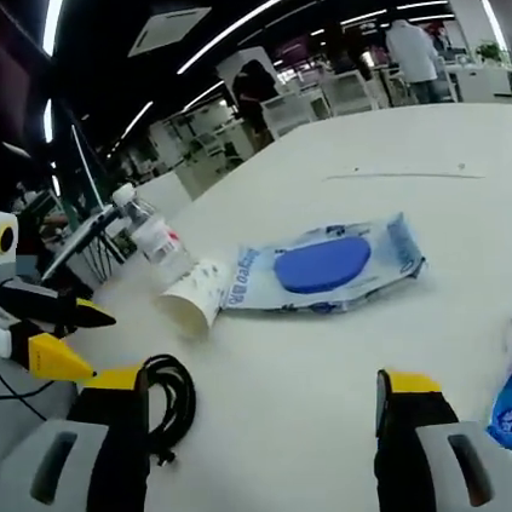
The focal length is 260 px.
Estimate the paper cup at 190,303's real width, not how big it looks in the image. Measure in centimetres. 5.1 cm or so.
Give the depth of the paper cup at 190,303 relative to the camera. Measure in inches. Around 9.5 in.
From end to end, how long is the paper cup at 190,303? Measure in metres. 0.090 m or so.
